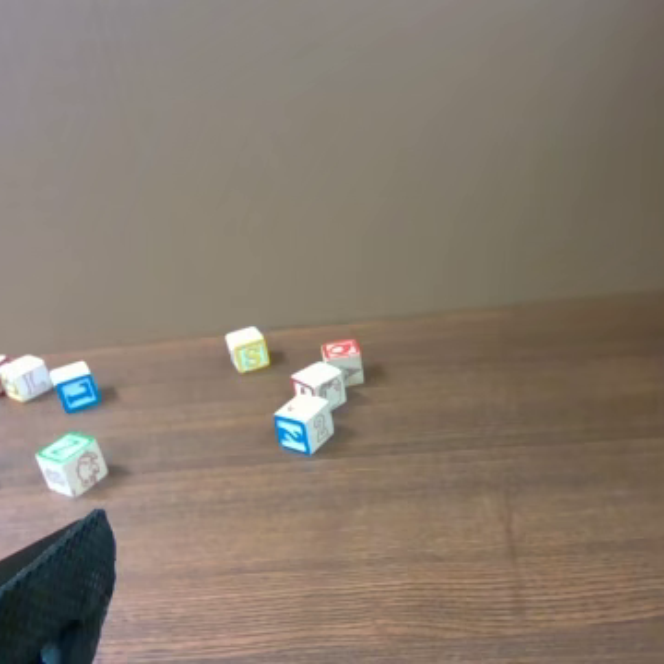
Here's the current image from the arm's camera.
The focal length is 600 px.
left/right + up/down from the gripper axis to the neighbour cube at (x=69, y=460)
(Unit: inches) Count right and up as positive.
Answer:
-9.0, -7.0
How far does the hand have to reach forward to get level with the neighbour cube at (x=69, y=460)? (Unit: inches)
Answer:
10.3
